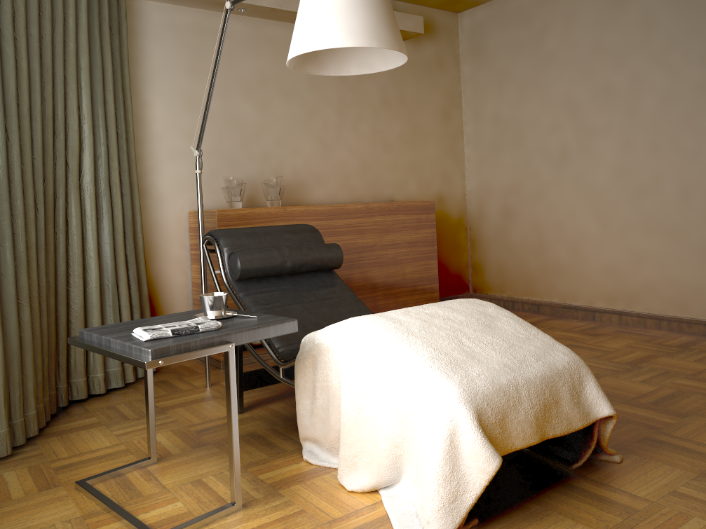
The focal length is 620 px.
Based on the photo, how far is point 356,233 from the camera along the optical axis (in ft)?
13.2

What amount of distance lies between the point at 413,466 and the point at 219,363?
192 cm

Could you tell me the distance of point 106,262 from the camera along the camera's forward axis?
314 centimetres

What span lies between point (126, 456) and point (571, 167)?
3.44 meters

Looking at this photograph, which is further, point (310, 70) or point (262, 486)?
point (310, 70)

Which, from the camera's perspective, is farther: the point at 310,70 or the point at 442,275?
the point at 442,275

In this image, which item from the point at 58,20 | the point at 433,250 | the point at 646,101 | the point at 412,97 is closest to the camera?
the point at 58,20

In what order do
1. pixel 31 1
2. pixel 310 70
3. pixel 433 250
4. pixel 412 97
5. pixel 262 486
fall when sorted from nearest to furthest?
1. pixel 262 486
2. pixel 310 70
3. pixel 31 1
4. pixel 433 250
5. pixel 412 97

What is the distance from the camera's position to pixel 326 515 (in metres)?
1.84

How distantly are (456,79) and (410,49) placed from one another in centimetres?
54

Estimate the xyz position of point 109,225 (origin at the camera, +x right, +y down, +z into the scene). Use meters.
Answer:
(-1.23, -0.20, 3.13)

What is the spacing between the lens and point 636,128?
397 cm

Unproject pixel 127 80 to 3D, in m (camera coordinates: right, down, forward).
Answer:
(-1.24, -1.01, 3.33)

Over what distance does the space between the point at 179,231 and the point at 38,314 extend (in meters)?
1.27

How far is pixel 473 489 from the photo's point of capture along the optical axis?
1.65 m

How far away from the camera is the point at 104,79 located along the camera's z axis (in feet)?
10.3

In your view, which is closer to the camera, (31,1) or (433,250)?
(31,1)

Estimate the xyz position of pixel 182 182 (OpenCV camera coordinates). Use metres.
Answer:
(-1.05, -0.50, 3.78)

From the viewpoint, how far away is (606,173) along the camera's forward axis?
4.18m

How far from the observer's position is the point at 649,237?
399 centimetres

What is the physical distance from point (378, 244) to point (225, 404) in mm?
1644

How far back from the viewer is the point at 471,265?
528cm

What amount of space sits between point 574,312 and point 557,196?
849mm
